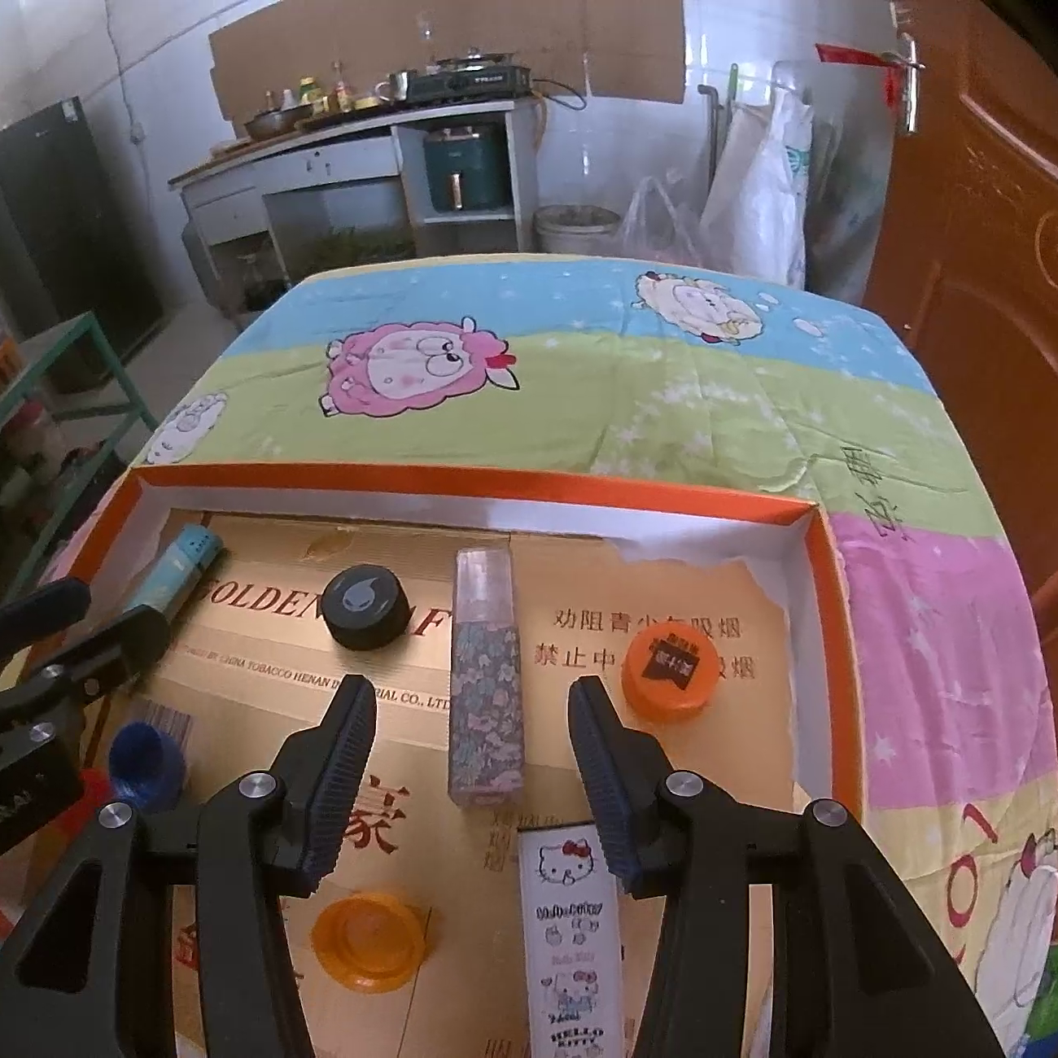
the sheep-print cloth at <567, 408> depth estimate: 9.3 inches.
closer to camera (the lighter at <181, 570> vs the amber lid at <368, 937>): The amber lid.
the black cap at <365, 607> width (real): 1.1 inches.
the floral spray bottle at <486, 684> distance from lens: 5.2 inches.
